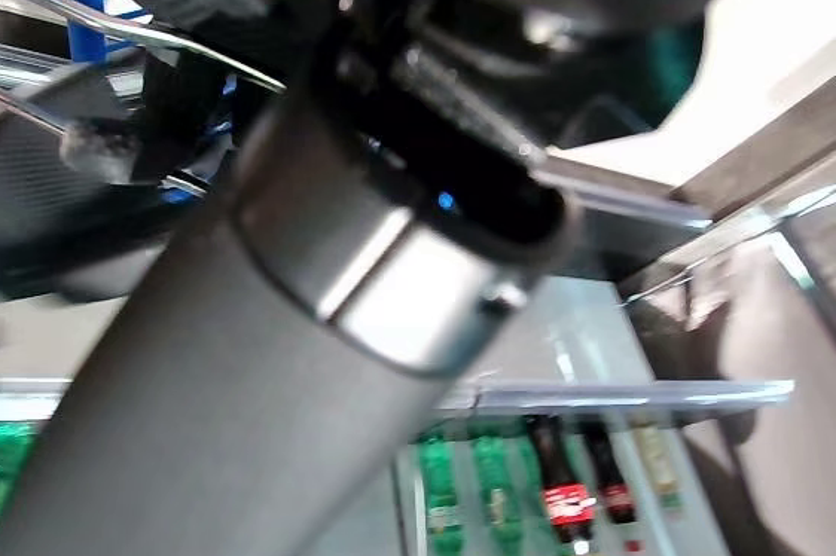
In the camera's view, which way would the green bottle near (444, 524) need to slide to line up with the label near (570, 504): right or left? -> right
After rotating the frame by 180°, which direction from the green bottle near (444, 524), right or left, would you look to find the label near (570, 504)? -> left
